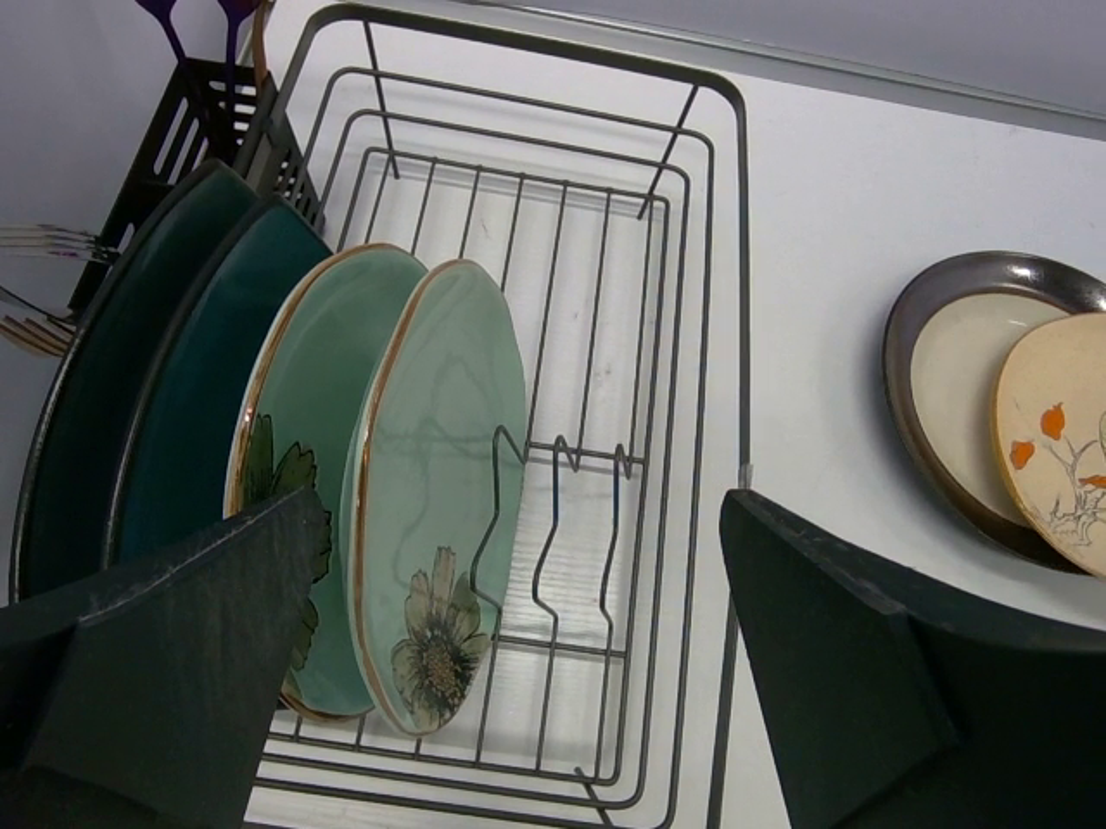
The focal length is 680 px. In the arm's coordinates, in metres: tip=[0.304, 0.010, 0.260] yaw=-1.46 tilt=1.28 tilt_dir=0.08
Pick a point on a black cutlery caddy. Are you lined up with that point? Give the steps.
Black cutlery caddy: at (180, 121)
Where the gripper would land, going straight down: (491, 616)
Offset right in the picture ≈ -0.172 m
Offset up in the picture ≈ 0.237 m
Picture right, in the arm's axes = (cos(yaw), sin(yaw)) = (cos(-1.46), sin(-1.46)) = (0.111, -0.994)
Picture up, in the arm's axes = (-sin(yaw), cos(yaw)) = (0.994, 0.111)
Move = offset right · picture right + offset up · picture up = -0.172 · (0.111, -0.994) + 0.237 · (0.994, 0.111) = (0.216, 0.197) m
Target = tip + move = (0.304, 0.010) + (0.216, 0.197) = (0.520, 0.207) m
Distance to move = √(0.216² + 0.197²) = 0.292 m
Lined up (within 0.02 m)? 0.292 ≥ 0.02, so no
